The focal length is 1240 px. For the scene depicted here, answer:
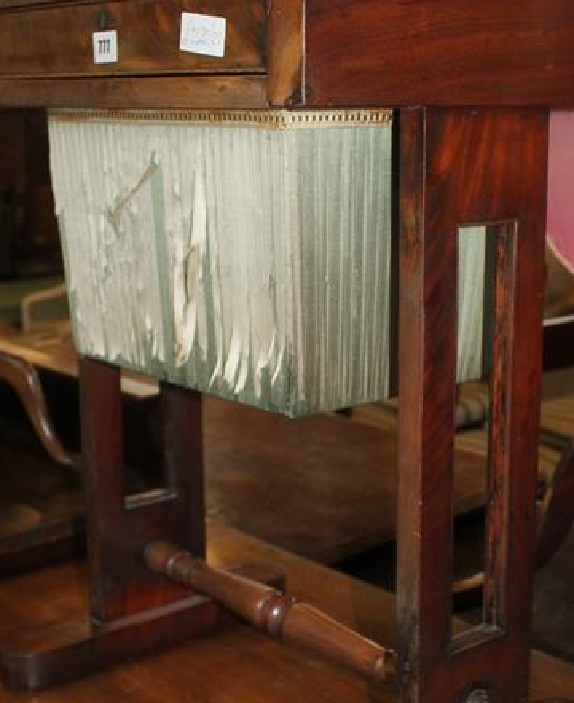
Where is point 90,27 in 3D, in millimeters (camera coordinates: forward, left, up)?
(1074, 168, 277)

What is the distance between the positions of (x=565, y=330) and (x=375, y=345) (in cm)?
147

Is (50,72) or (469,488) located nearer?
(50,72)

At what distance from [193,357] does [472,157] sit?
336mm

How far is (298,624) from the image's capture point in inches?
47.2

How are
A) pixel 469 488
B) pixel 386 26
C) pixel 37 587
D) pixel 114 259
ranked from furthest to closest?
pixel 469 488 → pixel 37 587 → pixel 114 259 → pixel 386 26

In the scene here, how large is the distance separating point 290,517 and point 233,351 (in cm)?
99

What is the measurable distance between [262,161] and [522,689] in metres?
0.51

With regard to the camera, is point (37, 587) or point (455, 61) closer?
point (455, 61)

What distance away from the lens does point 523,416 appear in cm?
104

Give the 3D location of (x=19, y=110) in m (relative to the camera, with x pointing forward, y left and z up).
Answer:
(2.08, 0.44, 0.40)

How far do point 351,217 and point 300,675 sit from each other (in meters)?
0.59

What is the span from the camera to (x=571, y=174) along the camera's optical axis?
4.80 ft

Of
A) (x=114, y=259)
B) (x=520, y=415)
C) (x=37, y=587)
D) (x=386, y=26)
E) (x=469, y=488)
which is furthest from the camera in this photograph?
(x=469, y=488)

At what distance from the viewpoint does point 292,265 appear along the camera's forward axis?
1.01 meters

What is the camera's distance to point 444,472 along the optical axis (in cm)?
97

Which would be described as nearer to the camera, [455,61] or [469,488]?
[455,61]

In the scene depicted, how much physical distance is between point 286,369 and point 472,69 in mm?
286

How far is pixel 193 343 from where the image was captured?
1140mm

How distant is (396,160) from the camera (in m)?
1.05

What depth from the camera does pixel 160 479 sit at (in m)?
2.01

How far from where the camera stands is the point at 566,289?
406 cm

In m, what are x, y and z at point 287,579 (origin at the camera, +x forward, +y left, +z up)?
(1.66, 0.00, -0.31)
